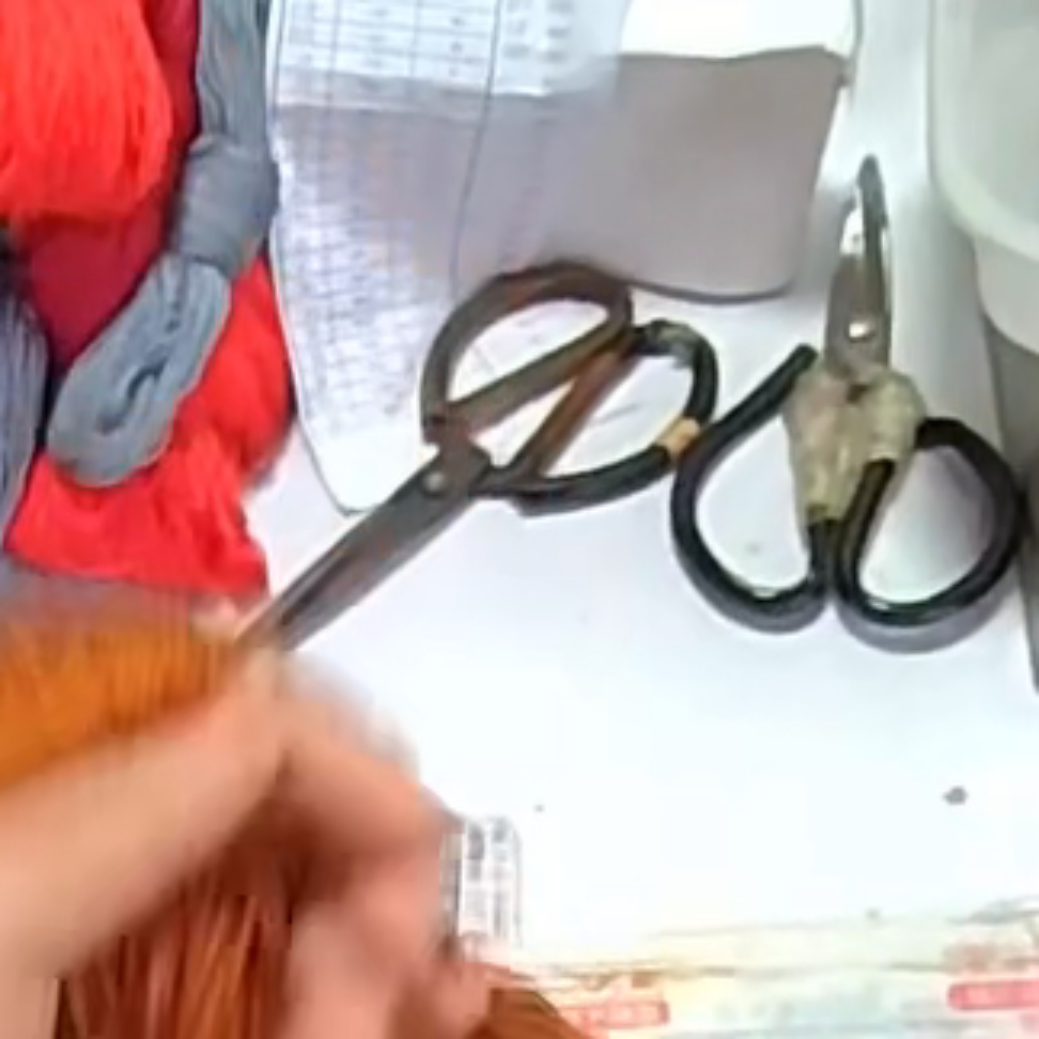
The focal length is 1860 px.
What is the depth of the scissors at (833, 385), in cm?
64.9
